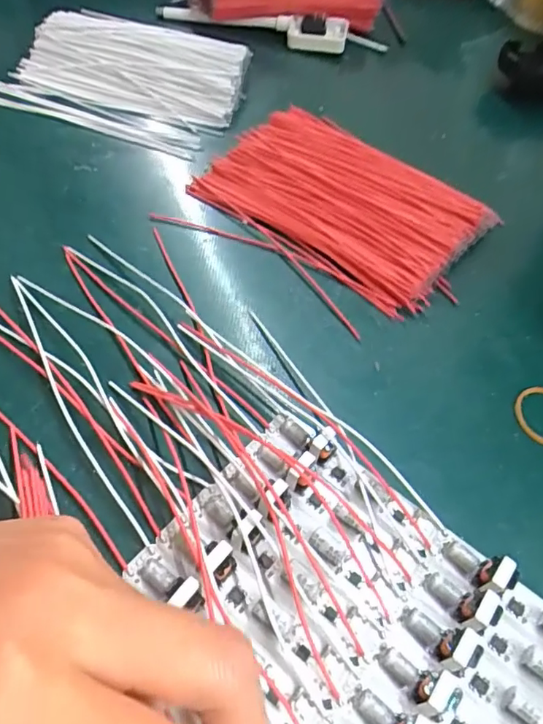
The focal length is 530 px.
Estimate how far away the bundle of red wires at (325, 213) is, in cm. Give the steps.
Endpoints: (215, 159), (454, 300)
True span ≈ 15.3 cm
Apparent span = √((454 - 215)² + (300 - 159)²) = 277 px
Distance = focal length · true span / apparent span = 530 · 15.3 / 277 = 29.3 cm
